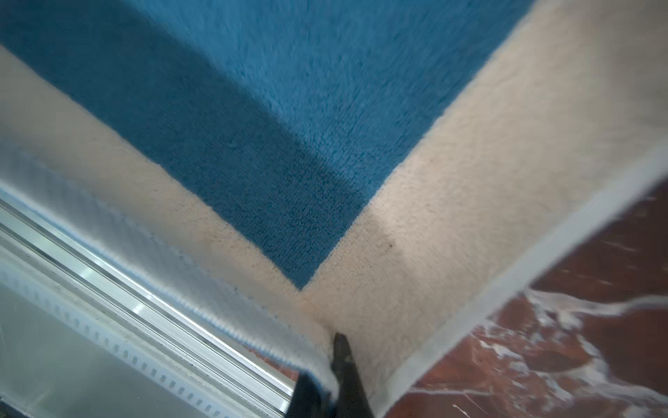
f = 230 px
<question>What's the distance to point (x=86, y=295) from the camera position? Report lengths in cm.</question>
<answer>20.9 centimetres</answer>
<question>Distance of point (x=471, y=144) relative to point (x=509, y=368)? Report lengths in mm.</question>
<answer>138 millimetres</answer>
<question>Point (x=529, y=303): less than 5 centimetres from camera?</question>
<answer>nope</answer>
